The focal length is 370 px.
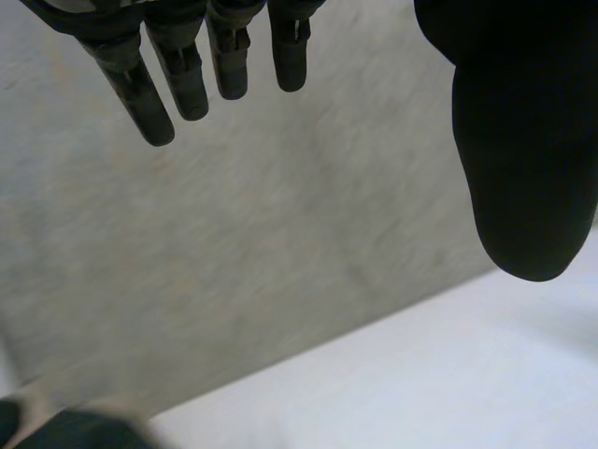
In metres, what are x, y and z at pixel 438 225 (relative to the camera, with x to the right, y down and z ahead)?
(0.286, -0.004, 0.754)

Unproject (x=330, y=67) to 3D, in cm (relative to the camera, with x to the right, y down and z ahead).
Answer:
(5.7, -30.2, 69.2)

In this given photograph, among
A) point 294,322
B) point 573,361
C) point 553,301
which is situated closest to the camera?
point 573,361

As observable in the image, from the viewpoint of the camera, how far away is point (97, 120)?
600mm

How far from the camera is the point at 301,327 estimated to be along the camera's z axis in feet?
2.27

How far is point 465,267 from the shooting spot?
772 millimetres

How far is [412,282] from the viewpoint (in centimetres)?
74.4

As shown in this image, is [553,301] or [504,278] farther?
[504,278]

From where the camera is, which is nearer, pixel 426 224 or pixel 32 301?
pixel 32 301

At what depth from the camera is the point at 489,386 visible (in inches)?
16.76

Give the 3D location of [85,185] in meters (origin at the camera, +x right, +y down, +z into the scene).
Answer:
(-0.352, -0.069, 0.599)

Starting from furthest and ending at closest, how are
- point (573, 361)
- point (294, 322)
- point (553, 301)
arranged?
point (294, 322)
point (553, 301)
point (573, 361)

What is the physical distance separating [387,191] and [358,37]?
301mm

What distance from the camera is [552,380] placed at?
0.40 m

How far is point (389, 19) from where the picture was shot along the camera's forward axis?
71.7cm

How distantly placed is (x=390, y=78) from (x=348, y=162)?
0.19 meters

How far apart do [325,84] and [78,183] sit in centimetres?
46.5

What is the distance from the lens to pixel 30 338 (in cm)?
58.6

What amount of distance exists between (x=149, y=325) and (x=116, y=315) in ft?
0.18

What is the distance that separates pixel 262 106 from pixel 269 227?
221 mm

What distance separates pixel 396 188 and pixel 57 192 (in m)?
0.60

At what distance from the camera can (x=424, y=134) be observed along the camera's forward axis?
0.74 m

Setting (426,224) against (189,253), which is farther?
(426,224)
